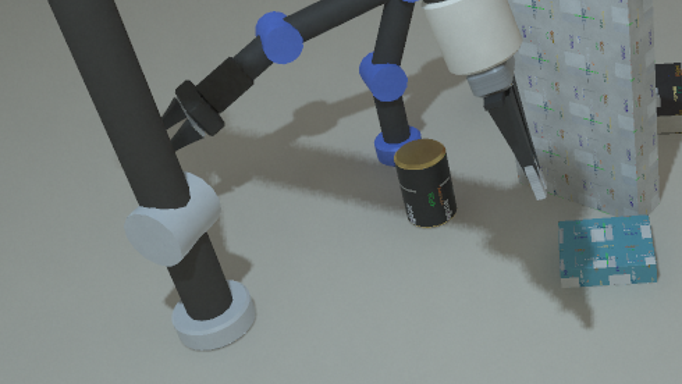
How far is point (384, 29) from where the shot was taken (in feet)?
4.425

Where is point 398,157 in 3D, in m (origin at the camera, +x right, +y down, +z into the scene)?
(0.081, -0.047, 1.268)

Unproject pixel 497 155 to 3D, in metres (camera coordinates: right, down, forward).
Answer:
(0.246, -0.058, 1.415)

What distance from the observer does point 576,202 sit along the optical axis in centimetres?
127.0

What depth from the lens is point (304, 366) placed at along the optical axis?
113.5 cm

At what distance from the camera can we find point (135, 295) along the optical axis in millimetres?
1335

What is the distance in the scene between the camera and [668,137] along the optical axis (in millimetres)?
1350

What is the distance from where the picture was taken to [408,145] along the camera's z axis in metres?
1.289

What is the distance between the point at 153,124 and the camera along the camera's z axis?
1050 millimetres

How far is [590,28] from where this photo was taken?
3.554ft

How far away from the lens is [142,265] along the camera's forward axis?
1.393m
